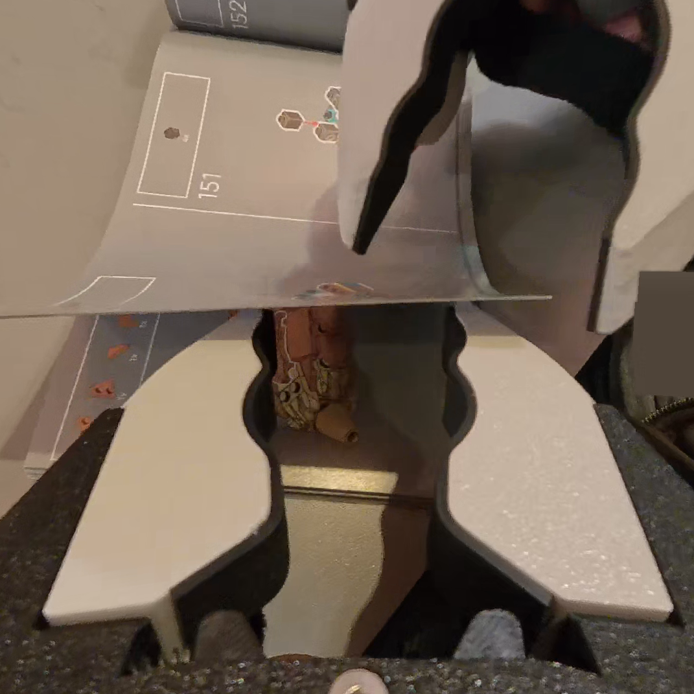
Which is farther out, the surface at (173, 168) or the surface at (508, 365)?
The surface at (173, 168)

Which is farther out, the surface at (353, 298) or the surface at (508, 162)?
The surface at (508, 162)

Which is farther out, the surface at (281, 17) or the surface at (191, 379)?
The surface at (281, 17)

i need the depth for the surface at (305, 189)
19.6 cm

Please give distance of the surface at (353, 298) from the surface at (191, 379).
5.3 cm

